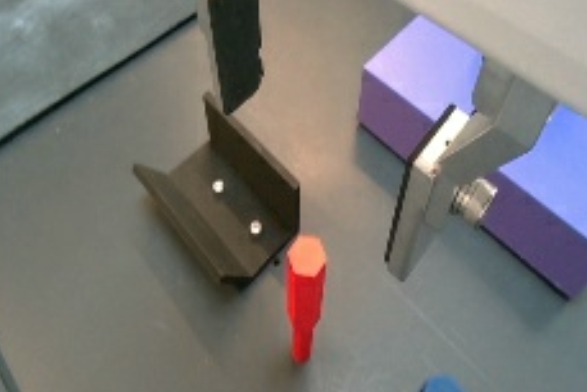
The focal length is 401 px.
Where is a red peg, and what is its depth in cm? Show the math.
Position in the image: (306, 301)
Endpoints: (288, 298), (321, 298)
Size in the image = 321 - 288 = 33 px
True size ≈ 2.0 cm
Distance from the camera = focal length × true size / size in the image = 401 × 2.0 / 33 = 24.3 cm
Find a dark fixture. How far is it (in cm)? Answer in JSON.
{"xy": [224, 208], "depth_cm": 36.4}
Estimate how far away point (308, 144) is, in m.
0.408
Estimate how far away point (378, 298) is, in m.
0.333
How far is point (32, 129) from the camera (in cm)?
41.6
